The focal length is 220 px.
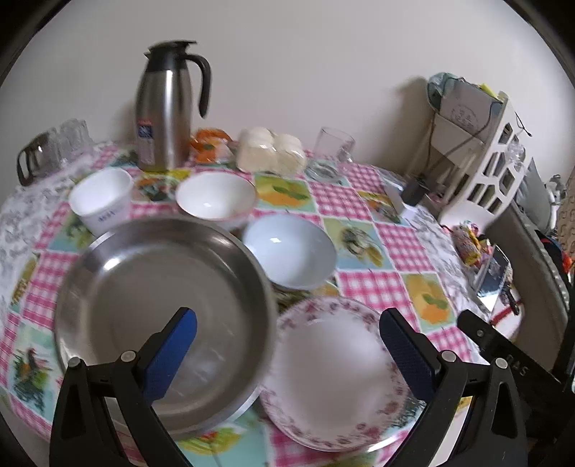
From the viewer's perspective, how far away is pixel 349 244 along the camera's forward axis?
0.37 metres

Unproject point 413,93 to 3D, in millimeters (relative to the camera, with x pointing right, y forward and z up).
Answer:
(413, 499, 499)

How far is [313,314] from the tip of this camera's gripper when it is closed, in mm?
132

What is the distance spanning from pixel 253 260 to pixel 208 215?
0.16 metres

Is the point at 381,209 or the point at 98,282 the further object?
the point at 381,209

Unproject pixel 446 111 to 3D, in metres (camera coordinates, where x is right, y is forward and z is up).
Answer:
(0.517, 0.467, 0.437)

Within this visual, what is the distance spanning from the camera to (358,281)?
0.32 metres

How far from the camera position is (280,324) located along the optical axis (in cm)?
22.3

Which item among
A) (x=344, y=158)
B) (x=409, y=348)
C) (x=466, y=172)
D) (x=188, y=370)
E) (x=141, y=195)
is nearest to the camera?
(x=409, y=348)

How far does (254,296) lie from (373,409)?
18.9 centimetres

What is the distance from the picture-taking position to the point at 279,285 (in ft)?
0.72

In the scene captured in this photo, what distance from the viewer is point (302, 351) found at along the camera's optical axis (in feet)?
0.73

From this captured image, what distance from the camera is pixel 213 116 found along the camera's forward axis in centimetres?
49.8

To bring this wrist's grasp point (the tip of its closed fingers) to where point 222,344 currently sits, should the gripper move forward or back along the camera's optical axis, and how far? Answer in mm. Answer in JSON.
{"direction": "forward", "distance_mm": 58}

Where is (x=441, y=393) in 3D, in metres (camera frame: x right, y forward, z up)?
(0.048, 0.044, -0.046)

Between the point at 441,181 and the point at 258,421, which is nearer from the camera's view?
the point at 258,421

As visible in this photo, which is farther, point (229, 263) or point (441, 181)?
point (441, 181)

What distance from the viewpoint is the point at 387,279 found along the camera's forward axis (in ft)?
1.10

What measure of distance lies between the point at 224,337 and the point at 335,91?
636 millimetres

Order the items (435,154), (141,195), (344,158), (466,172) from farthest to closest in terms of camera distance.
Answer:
(435,154) > (466,172) > (344,158) > (141,195)

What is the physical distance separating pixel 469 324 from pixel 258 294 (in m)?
0.20

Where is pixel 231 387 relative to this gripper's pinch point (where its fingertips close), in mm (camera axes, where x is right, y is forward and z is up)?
(-46, 24, -83)

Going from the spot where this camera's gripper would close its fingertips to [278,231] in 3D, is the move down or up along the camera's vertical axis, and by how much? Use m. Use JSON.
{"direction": "up", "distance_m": 0.056}

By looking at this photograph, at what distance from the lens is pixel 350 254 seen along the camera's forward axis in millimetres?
353

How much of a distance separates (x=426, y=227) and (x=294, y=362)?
1.585 ft

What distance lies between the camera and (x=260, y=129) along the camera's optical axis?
453 millimetres

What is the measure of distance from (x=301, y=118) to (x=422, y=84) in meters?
0.44
